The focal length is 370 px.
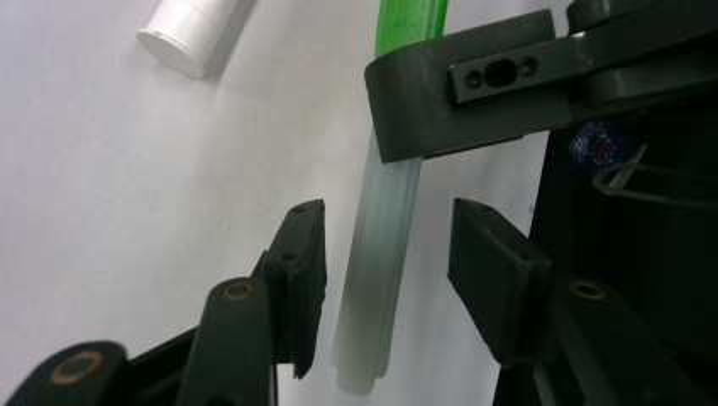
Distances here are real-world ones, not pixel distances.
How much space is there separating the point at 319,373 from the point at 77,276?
4.19 inches

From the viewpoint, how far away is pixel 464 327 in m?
0.178

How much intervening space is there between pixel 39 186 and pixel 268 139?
91mm

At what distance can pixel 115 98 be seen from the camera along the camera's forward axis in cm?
15.4

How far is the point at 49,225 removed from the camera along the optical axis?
0.144m

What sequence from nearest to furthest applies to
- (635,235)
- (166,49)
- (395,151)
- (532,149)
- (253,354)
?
1. (253,354)
2. (395,151)
3. (166,49)
4. (532,149)
5. (635,235)

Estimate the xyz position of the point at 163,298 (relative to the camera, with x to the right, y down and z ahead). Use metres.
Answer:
(-0.081, 0.039, 0.151)

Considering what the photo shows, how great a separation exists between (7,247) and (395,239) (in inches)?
6.03

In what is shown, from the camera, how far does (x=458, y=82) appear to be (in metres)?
0.071

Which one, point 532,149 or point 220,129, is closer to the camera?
point 220,129

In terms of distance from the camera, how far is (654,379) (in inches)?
1.93

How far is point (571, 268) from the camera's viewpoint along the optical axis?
0.759ft

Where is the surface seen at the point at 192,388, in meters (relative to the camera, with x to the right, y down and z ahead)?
(-0.021, 0.024, 0.047)

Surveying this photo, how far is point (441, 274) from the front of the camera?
0.582ft

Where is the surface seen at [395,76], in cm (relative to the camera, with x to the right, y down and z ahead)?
(0.8, -2.7, 7.7)

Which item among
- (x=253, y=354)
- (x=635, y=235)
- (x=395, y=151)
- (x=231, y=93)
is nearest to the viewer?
(x=253, y=354)

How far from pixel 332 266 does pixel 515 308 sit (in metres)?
0.103

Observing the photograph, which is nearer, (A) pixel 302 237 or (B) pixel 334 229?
(A) pixel 302 237

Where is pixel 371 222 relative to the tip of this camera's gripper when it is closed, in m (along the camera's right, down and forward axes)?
(-0.006, -0.003, -0.023)

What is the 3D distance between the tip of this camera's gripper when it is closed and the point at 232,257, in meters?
0.079

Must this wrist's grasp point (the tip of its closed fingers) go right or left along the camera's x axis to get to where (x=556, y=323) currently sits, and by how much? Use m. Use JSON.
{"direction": "right", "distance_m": 0.026}

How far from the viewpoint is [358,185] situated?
0.172 metres

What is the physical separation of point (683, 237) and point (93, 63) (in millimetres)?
319

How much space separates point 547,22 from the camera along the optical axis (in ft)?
0.233

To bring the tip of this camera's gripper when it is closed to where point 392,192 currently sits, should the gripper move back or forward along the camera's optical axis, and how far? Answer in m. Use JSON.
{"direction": "back", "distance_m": 0.024}

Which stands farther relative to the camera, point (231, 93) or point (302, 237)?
point (231, 93)
